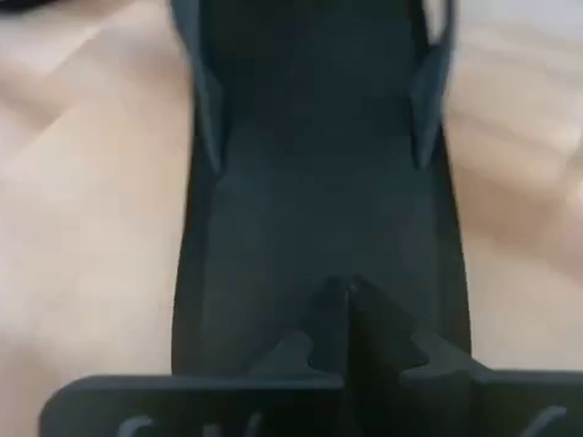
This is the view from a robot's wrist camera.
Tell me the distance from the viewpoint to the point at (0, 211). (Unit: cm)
16.4 cm
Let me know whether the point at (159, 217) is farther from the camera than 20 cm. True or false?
false
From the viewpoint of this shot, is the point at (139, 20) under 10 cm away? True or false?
false
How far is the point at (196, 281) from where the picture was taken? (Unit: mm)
135 mm
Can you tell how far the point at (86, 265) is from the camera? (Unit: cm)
14.9 cm
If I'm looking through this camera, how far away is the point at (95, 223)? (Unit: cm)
15.7 cm
